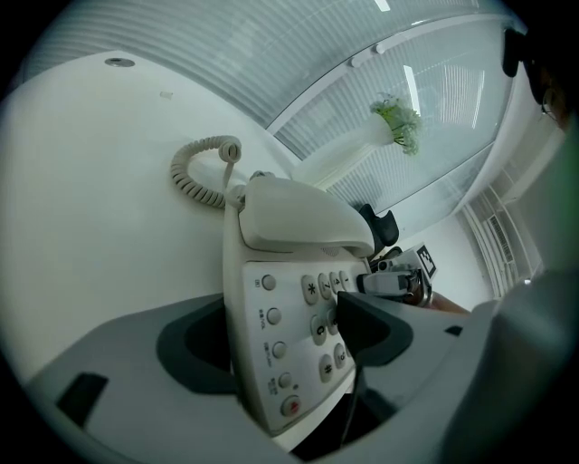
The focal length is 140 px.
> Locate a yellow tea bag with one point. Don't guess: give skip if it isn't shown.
skip
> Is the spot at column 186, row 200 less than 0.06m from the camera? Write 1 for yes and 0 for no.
0
